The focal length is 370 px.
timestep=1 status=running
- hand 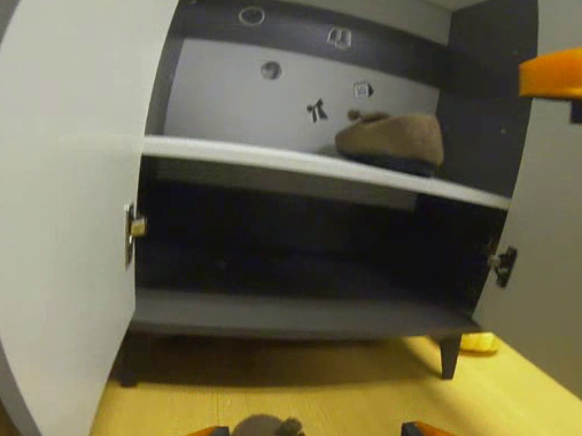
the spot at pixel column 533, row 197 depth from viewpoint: 39.3 centimetres
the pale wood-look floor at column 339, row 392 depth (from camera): 43.3 centimetres
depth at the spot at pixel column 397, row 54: 61.7 centimetres
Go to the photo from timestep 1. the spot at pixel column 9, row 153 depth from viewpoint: 11.3 centimetres
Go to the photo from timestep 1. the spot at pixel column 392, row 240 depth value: 70.7 centimetres
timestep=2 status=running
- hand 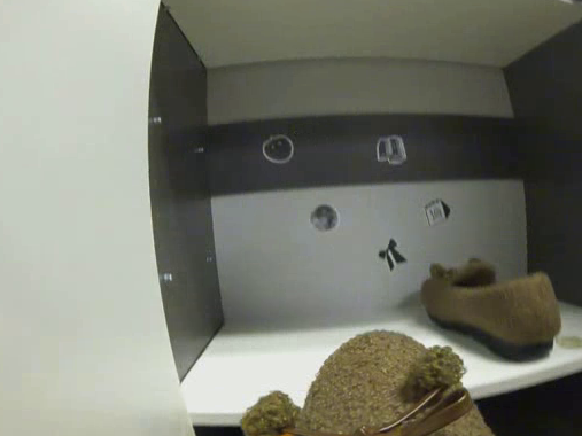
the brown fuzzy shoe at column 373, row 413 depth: 11.5 centimetres
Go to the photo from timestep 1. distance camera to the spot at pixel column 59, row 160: 16.2 centimetres
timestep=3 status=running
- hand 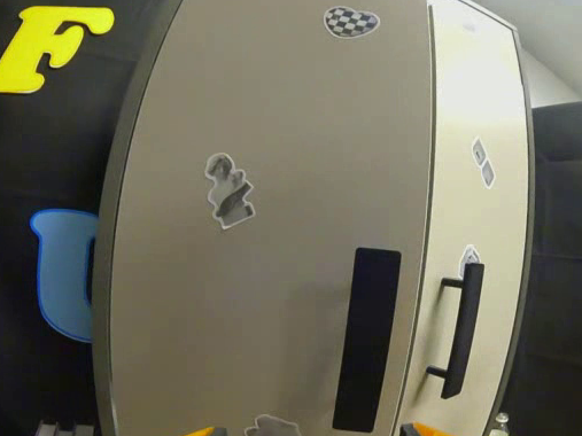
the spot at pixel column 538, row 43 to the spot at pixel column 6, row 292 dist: 282.7 centimetres
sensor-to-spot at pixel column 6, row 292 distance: 60.3 centimetres
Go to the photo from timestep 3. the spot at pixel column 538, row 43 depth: 169.3 centimetres
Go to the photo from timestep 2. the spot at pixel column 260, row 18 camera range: 39.9 centimetres
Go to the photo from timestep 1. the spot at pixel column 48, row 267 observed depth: 16.3 centimetres
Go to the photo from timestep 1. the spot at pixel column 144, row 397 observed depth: 36.3 centimetres
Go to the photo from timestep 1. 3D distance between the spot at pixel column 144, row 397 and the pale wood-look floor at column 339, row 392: 25.4 centimetres
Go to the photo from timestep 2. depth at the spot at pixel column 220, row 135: 52.9 centimetres
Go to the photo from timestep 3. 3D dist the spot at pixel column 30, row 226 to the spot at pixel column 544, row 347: 159.1 centimetres
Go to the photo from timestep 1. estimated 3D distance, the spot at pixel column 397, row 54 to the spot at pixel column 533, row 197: 40.7 centimetres
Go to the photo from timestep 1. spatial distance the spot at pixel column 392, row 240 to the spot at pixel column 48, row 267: 63.7 centimetres
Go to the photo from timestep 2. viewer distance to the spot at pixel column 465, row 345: 32.7 centimetres
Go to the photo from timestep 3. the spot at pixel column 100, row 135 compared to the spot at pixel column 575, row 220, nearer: the spot at pixel column 100, row 135
